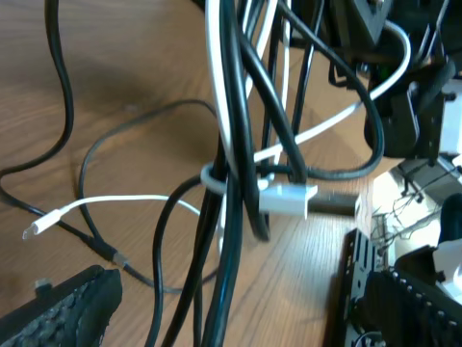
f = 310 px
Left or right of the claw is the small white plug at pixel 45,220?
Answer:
Left, that's it.
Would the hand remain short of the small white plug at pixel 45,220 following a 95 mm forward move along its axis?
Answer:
Yep
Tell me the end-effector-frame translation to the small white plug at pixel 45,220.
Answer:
Go 185 mm to the left, 93 mm down and 168 mm forward.
